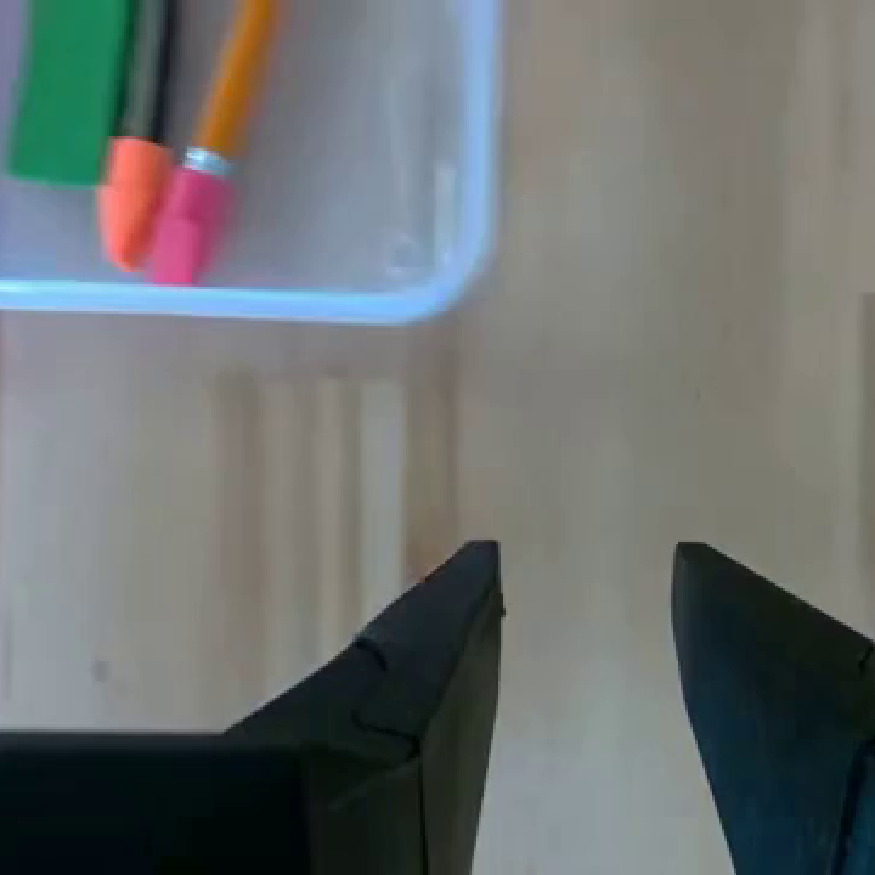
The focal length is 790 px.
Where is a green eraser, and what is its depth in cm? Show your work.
Pixel: (49, 147)
Opposite edges: (17, 81), (121, 96)
Span in the image = √((121 - 17)² + (96 - 81)²) = 105 px
Physical span ≈ 2.1 cm
Distance from the camera = focal length × physical span / span in the image = 790 × 2.1 / 105 = 15.8 cm
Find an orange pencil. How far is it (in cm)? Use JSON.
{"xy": [195, 210], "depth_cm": 15.5}
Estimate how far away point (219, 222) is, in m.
0.16
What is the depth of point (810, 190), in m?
0.16
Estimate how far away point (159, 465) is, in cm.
16.6
